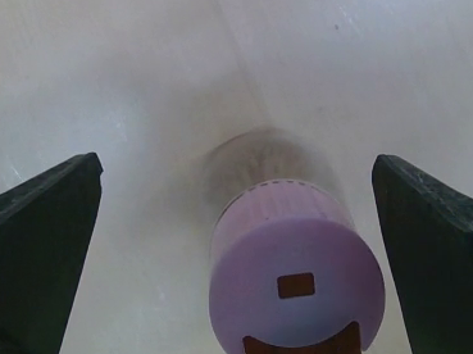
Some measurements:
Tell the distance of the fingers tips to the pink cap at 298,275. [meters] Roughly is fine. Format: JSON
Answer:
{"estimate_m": 0.04}
